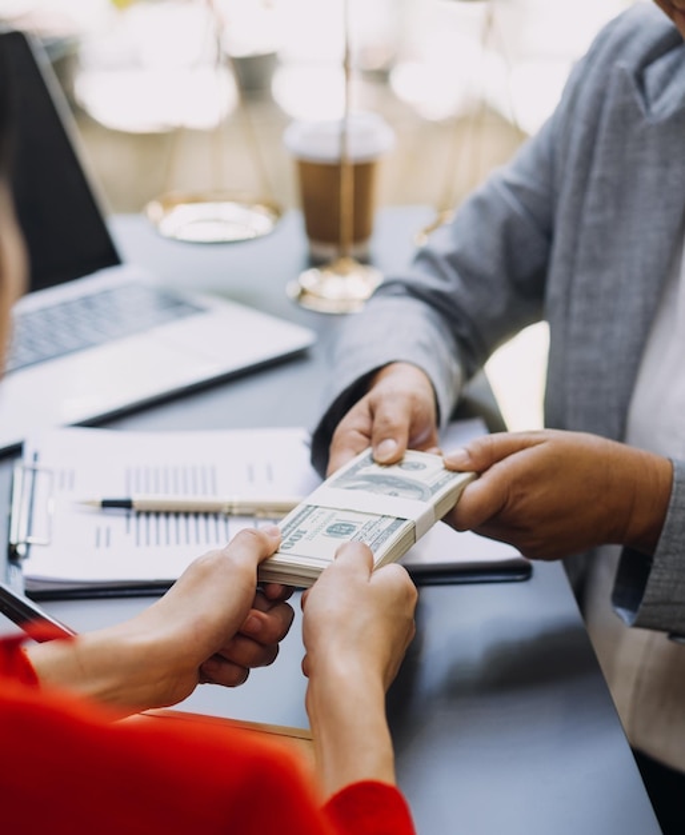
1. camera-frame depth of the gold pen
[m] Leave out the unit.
0.922
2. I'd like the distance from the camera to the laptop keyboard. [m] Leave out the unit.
1.168
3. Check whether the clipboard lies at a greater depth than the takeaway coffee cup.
No.
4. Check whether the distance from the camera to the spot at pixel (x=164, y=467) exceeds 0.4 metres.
Yes.
